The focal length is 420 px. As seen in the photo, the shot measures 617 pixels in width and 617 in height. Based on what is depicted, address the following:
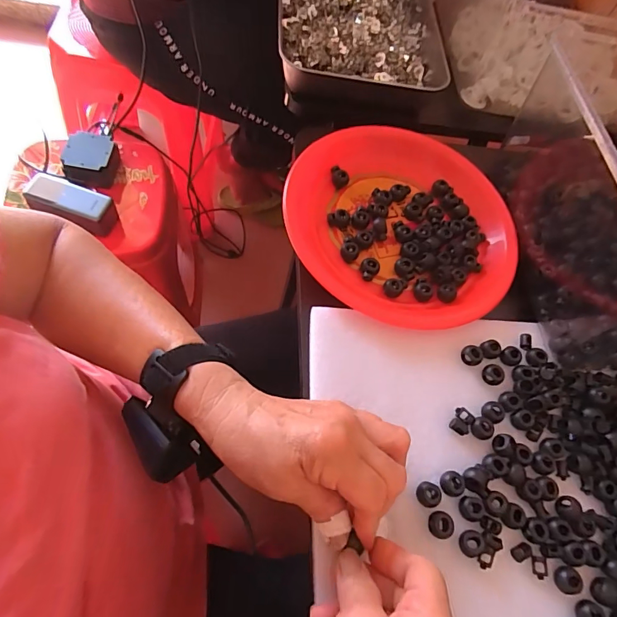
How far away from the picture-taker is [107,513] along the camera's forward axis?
28.3cm

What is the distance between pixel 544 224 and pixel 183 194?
825mm

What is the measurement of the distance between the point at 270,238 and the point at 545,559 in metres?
1.10

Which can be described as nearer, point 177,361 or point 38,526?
point 38,526

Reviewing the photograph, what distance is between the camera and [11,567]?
214 millimetres

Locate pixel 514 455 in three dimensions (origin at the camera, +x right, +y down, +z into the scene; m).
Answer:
(0.160, 0.114, 0.328)

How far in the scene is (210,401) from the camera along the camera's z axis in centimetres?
28.2

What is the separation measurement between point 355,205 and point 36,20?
5.255ft

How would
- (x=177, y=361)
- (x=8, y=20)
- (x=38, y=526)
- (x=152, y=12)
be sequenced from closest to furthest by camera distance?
(x=38, y=526), (x=177, y=361), (x=152, y=12), (x=8, y=20)

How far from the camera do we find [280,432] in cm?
26.1

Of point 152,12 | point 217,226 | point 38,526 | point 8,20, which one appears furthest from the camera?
point 8,20

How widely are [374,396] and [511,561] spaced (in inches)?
5.84

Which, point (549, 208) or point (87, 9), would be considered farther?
point (87, 9)

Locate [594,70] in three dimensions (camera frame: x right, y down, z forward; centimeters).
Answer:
(37.7, -31.4, 55.7)

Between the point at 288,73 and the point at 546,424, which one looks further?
the point at 288,73

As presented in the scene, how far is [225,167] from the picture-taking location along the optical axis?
3.959 ft

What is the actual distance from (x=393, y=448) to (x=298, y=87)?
0.40 m

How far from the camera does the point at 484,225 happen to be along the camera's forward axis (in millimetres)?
433

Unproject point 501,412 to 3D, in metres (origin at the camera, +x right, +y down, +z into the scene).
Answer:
(0.158, 0.085, 0.345)

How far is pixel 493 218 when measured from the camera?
43.1 cm

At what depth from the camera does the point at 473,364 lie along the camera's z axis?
36.3cm

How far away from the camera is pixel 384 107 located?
502 mm

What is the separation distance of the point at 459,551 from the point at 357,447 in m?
0.12
